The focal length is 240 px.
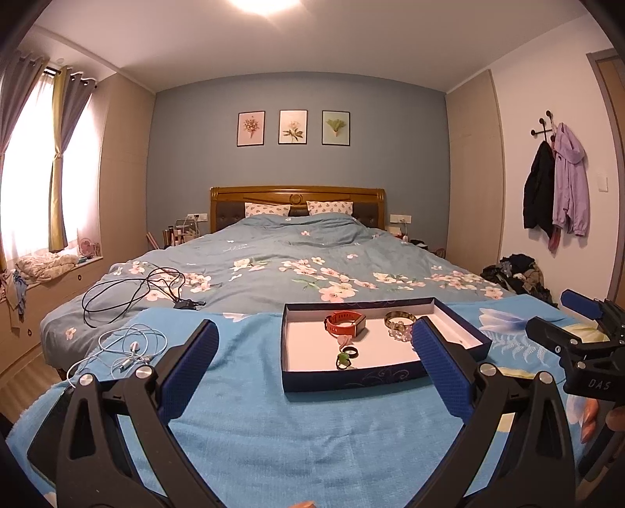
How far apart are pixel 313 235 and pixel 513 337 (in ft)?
5.338

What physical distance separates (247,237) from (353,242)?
786 mm

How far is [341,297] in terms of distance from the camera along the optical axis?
2.185 ft

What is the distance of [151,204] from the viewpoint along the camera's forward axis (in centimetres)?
237.5

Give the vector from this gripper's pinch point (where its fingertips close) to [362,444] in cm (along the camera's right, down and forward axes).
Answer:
(4.4, 14.4, 3.6)

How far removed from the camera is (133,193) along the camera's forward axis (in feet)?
6.849

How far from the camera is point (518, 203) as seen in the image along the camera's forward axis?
1.425 m

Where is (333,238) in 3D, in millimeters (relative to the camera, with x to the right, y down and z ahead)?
(136, -98, 1794)

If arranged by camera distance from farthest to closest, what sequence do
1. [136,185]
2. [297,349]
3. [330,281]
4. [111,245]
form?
[136,185]
[111,245]
[330,281]
[297,349]

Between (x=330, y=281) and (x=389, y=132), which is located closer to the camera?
(x=330, y=281)

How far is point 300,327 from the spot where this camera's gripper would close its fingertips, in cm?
28.2

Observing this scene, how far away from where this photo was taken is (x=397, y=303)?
0.437 metres

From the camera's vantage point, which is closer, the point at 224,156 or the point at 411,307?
the point at 411,307

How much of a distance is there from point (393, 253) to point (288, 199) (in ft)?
4.291

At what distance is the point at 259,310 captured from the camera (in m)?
0.576

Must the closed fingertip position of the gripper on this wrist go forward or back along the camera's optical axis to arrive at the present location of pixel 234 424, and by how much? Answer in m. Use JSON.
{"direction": "forward", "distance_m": 0.052}

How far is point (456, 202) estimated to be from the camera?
2.367 metres

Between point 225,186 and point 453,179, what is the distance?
2.567 metres

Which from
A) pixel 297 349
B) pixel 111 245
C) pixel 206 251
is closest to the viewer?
pixel 297 349

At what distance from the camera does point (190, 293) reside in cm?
75.9

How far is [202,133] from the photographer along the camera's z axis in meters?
2.243

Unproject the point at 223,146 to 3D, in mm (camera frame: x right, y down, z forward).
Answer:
(-992, -1137, 2291)

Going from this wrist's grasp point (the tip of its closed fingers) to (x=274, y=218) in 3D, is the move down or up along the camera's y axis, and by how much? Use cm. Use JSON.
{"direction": "up", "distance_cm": 33.9}

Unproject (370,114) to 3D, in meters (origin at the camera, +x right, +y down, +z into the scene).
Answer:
(0.608, -1.503, 2.273)

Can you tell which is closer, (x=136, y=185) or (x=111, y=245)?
(x=111, y=245)

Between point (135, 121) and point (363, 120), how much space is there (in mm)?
2592

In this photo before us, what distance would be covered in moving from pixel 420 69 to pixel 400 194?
1472mm
